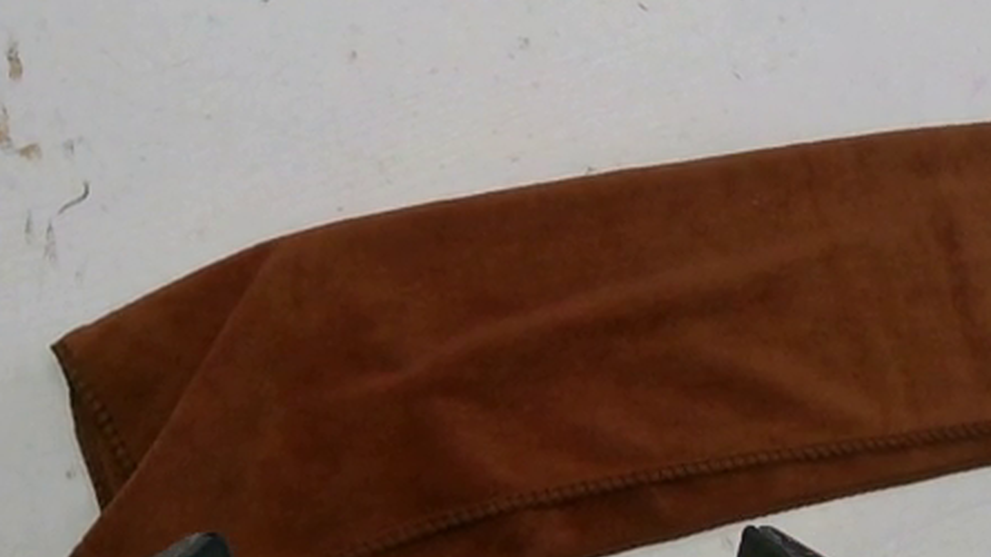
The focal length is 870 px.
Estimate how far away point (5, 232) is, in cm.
33.1
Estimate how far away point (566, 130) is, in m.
0.373
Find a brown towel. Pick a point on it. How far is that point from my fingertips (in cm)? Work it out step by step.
Where the fingertips would meet: pixel (485, 540), depth ≈ 14.8 cm
Brown towel: pixel (442, 399), depth ≈ 32.7 cm
Ahead = object depth - fingertip depth = 32.7 - 14.8 = 17.9 cm
Right of the fingertips ≈ -2.6 cm
Down from the fingertips ≈ -2.3 cm
Total distance = sqrt(ahead^2 + right^2 + down^2) = sqrt(17.9^2 + (-2.6)^2 + (-2.3)^2) = 18.2 cm
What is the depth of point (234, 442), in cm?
31.2
